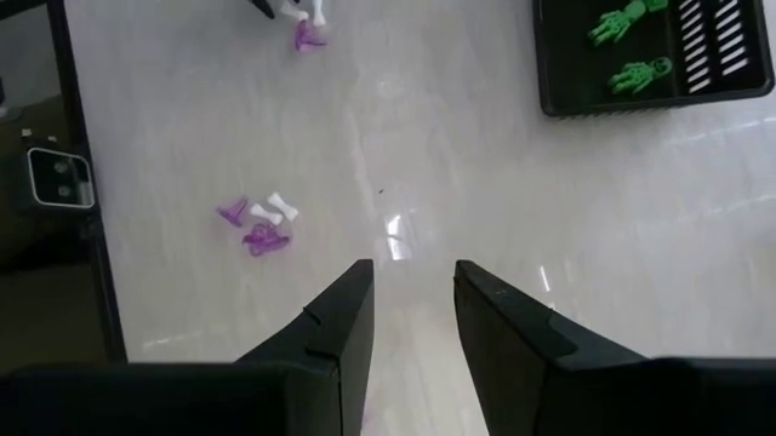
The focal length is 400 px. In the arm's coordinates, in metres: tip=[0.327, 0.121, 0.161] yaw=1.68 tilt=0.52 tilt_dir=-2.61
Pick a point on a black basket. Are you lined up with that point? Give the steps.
Black basket: at (707, 32)
Going straight down, the gripper lands at: (457, 268)
Offset right in the image ≈ 0.149 m
Offset up in the image ≈ 0.138 m
Image right, in the arm's axes = (cos(yaw), sin(yaw)) = (cos(1.68), sin(1.68)) = (-0.109, 0.994)
Image up, in the arm's axes = (-sin(yaw), cos(yaw)) = (-0.994, -0.109)
Move = offset right * image right + offset up * image up = 0.149 * (-0.109, 0.994) + 0.138 * (-0.994, -0.109) = (-0.153, 0.133) m
Goal = tip + move = (0.327, 0.121) + (-0.153, 0.133) = (0.174, 0.254) m
Distance to move = sqrt((-0.153)^2 + 0.133^2) = 0.203 m
Lined up (within 0.02 m)? 0.203 >= 0.02, so no
